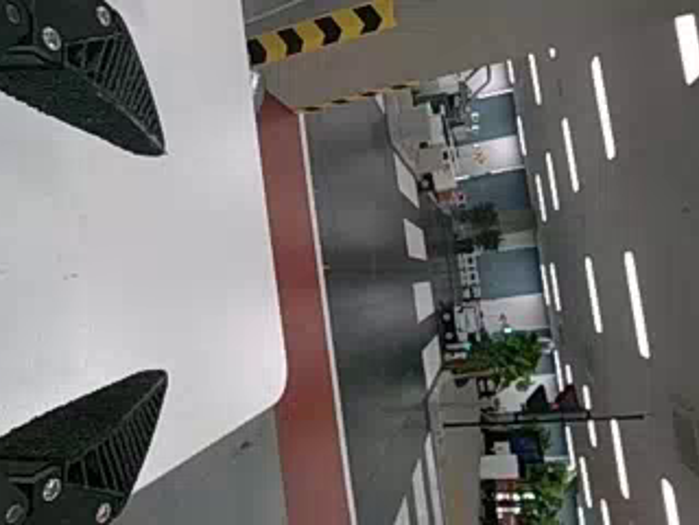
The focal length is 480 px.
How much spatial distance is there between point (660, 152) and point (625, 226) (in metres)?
1.608

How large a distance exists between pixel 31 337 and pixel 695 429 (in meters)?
5.559

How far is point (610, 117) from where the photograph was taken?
18.736 feet

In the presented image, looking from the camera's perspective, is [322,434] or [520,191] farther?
[520,191]

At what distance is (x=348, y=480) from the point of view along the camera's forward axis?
3.074 m

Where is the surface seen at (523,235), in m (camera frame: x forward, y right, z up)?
(9.688, 3.545, 0.559)

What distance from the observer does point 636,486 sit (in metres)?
6.839

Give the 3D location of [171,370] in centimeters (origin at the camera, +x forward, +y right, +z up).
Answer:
(34.9, -13.1, -8.0)

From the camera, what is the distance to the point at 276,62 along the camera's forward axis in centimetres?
235.5

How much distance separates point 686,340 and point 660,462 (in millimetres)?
2119

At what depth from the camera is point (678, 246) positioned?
426.8 cm

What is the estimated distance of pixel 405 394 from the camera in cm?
507.4

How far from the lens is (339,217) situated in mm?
3826

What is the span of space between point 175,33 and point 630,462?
8519 millimetres

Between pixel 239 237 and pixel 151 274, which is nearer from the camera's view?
pixel 151 274

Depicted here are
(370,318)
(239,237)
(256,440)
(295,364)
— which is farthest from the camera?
(370,318)

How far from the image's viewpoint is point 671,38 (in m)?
3.797

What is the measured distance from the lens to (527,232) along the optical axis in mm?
9656

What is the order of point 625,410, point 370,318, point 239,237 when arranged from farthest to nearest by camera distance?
point 625,410
point 370,318
point 239,237

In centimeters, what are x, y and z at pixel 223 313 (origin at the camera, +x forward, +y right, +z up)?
(42.5, -11.3, -4.6)

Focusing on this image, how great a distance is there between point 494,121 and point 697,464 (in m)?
6.817

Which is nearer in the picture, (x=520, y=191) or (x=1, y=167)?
(x=1, y=167)

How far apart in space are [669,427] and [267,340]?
20.090ft
